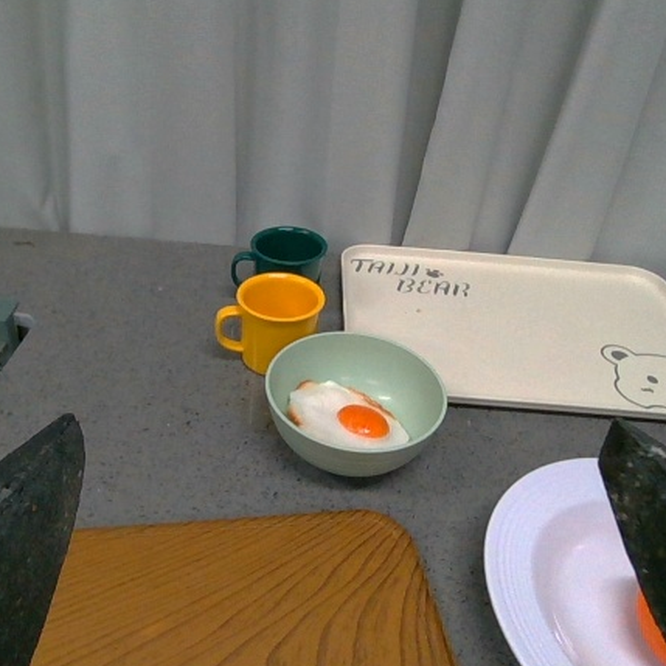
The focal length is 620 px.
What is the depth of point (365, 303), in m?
0.667
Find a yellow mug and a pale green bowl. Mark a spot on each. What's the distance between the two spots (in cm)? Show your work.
Yellow mug: pixel (278, 306), depth ≈ 57.5 cm
Pale green bowl: pixel (376, 365), depth ≈ 51.5 cm
Gap in the image plane ≈ 9.6 cm
Depth gap = 57.5 − 51.5 = 6.0 cm
Straight-line distance = √(gap in the image plane² + depth gap²) = √(9.6² + 6.0²) = 11.3 cm
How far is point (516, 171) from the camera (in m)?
0.705
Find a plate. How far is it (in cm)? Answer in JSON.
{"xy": [558, 570], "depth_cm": 39.3}
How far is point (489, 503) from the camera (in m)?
0.450
